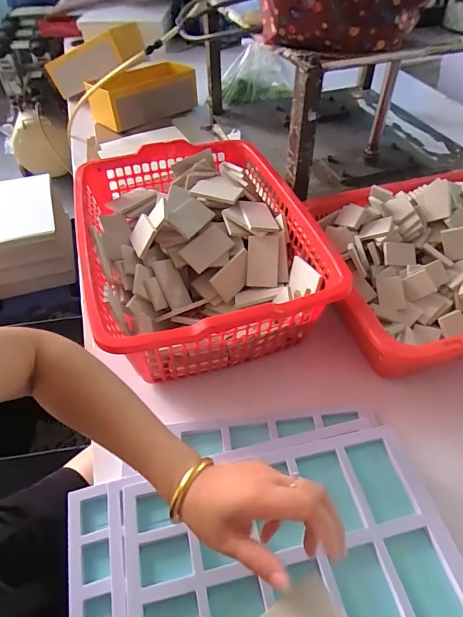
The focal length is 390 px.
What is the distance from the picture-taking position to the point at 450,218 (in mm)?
633

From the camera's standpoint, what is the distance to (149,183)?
829mm

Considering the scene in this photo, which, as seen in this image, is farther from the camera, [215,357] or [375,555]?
[215,357]

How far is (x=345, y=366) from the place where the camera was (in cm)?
71.2

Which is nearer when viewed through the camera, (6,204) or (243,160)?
(243,160)

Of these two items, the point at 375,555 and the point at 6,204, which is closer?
the point at 375,555

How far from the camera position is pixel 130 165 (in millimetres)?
775

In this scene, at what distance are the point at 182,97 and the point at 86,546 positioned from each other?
121.8 cm

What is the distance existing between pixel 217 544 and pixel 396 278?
47.9cm

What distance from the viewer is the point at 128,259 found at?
2.192ft

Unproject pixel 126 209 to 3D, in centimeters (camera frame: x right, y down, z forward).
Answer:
(-20.0, -18.9, 74.4)

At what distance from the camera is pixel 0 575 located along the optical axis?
0.446 m

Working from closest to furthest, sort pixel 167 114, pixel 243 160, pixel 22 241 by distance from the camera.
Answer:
pixel 243 160 < pixel 167 114 < pixel 22 241

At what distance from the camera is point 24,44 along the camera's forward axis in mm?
1889

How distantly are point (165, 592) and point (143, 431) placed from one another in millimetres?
173

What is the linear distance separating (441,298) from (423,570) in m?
0.380

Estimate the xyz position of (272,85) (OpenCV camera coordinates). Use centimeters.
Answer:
(12.3, -67.1, 116.6)

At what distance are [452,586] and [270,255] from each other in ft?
1.625

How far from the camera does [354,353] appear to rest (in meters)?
0.698

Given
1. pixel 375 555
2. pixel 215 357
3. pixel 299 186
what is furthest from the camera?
pixel 299 186

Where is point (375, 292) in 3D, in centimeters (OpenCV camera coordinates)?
(24.1, -2.7, 65.6)

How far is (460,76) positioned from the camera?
1402 millimetres

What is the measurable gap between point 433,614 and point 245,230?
0.558m
